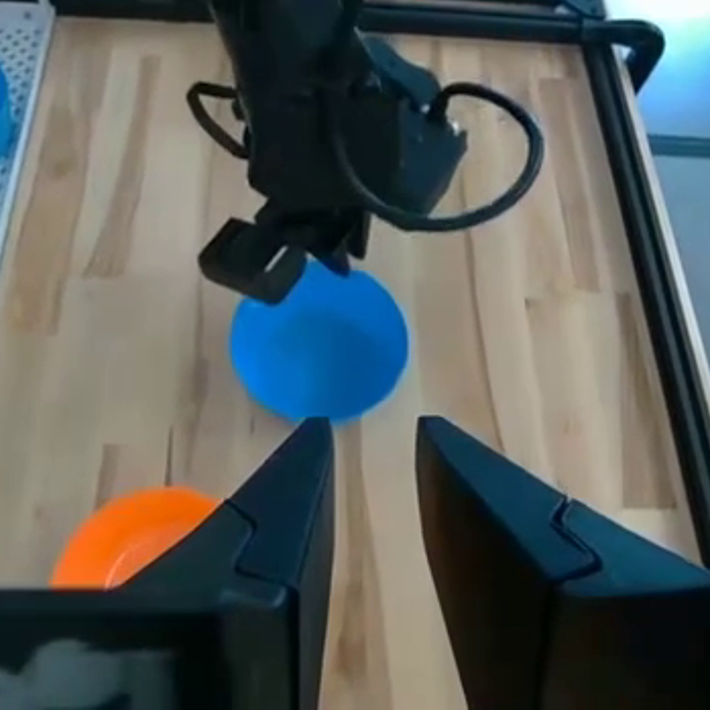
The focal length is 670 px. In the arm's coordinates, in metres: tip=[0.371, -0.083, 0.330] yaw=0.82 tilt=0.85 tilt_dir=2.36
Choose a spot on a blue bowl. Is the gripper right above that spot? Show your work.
Blue bowl: pixel (320, 348)
Where the gripper would land: (322, 627)
Error right in the image ≈ -0.003 m
Error up in the image ≈ 0.188 m
Image right, in the arm's axes = (cos(yaw), sin(yaw)) = (cos(0.82), sin(0.82)) = (0.682, 0.731)
Image up, in the arm's axes = (-sin(yaw), cos(yaw)) = (-0.731, 0.682)
Move = error right × image right + error up × image up = -0.003 × (0.682, 0.731) + 0.188 × (-0.731, 0.682) = (-0.139, 0.126) m
Goal = tip + move = (0.371, -0.083) + (-0.139, 0.126) = (0.232, 0.043) m
Length of the move = √((-0.139)² + 0.126²) = 0.188 m
Lined up (within 0.02 m)? 0.188 ≥ 0.02, so no
